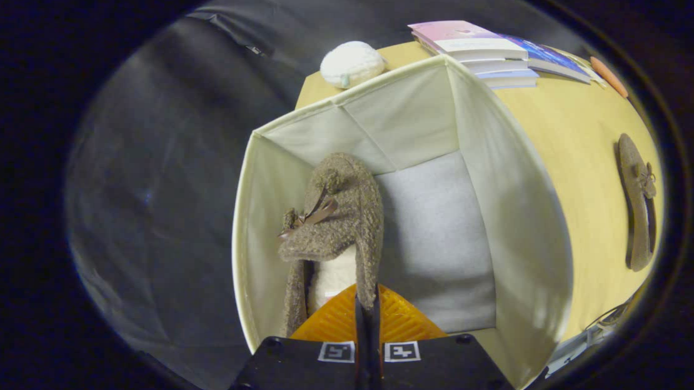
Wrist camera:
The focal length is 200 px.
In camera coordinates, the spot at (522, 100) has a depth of twenty-two centimetres.
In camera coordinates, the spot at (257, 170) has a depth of nineteen centimetres.
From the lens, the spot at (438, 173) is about twenty-four centimetres away.
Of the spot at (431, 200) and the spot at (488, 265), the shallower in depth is the spot at (488, 265).
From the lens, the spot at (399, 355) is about five centimetres away.
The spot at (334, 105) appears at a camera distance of fifteen centimetres.
